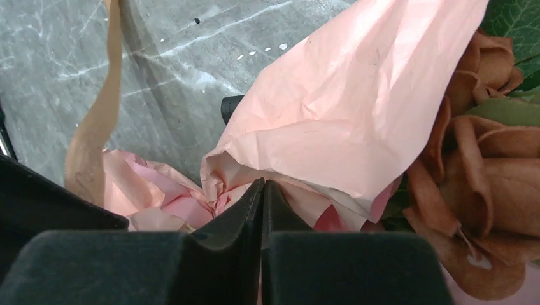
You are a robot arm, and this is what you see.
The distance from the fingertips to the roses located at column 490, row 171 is 9.8 cm.
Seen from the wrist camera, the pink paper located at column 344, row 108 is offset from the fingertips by 3.2 cm to the right.
